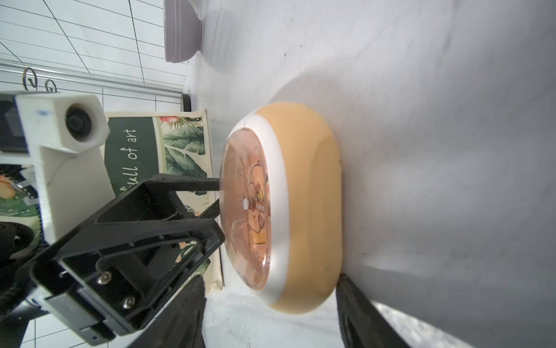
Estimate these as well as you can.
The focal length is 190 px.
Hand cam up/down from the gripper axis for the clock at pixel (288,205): up
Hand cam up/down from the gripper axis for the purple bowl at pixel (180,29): up
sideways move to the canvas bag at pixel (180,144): 6.2 inches left
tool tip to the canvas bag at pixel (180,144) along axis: 10.1 inches
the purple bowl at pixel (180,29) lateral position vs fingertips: 6.6 inches left
